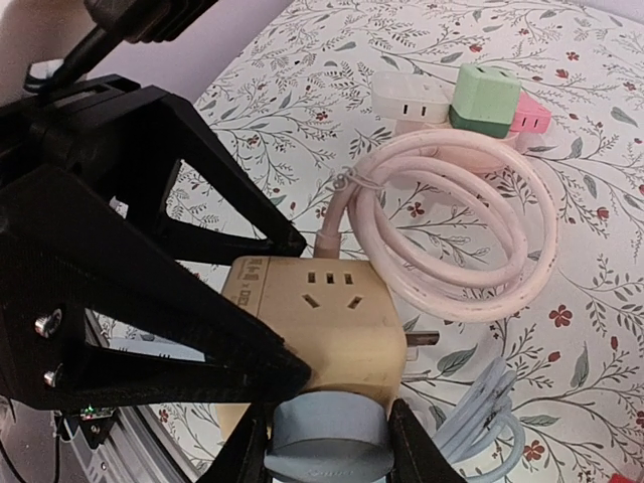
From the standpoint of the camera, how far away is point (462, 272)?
0.118 metres

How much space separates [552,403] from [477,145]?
0.600 ft

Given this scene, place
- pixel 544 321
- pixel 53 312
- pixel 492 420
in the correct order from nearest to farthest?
pixel 53 312, pixel 492 420, pixel 544 321

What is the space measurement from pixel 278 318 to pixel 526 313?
0.198 m

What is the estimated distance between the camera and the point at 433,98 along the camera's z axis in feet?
0.733

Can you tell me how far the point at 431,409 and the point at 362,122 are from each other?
27.7cm

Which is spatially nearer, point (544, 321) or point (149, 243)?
point (149, 243)

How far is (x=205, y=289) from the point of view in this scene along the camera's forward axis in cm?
6.7

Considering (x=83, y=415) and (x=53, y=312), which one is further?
(x=83, y=415)

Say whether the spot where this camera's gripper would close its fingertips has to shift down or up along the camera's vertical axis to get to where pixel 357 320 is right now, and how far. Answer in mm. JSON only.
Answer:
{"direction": "up", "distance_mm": 30}

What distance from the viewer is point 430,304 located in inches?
4.61

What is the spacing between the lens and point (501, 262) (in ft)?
0.767

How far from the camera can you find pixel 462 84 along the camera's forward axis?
197 millimetres

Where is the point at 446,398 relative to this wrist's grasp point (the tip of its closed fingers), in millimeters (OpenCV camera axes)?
(84, 57, 117)

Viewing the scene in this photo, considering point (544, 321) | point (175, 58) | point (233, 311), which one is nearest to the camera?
point (233, 311)

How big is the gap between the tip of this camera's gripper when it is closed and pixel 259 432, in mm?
25

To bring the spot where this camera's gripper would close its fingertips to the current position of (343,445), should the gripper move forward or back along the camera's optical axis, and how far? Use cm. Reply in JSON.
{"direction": "back", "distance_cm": 2.0}

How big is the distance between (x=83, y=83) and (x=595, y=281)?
311mm

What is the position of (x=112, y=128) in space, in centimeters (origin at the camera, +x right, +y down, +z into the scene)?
(-5.8, -3.1, 7.9)

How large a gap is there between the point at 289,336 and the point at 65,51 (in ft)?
0.315

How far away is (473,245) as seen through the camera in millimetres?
248

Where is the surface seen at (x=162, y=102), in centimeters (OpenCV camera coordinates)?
(-5.6, -4.8, 10.4)

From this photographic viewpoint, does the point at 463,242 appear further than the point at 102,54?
Yes

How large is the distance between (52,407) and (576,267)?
0.973 feet

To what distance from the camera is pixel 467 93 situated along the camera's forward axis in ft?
0.638

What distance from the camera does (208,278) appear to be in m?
0.336

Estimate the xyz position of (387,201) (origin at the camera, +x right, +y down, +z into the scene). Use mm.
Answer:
(56, -33, 294)
